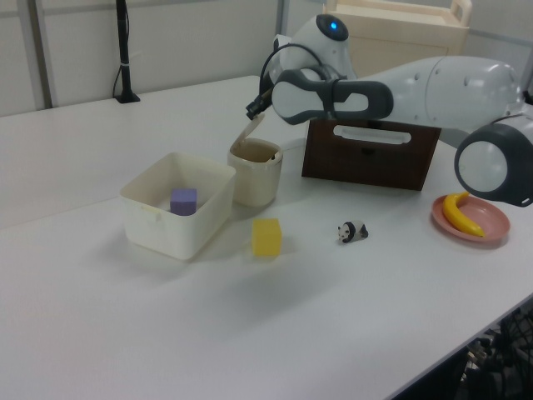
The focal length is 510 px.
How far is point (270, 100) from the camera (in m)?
1.112
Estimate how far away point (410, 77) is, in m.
0.779
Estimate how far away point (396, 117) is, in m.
0.807
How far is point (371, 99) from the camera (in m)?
0.803
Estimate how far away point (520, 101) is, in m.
0.715
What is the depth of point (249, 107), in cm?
113.1
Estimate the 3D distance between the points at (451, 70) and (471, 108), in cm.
6.6
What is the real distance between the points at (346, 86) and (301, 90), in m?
0.094
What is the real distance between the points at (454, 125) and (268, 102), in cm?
48.6
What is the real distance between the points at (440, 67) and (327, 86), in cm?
18.5
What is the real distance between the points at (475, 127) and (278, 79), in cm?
35.9
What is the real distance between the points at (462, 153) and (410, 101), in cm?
14.2
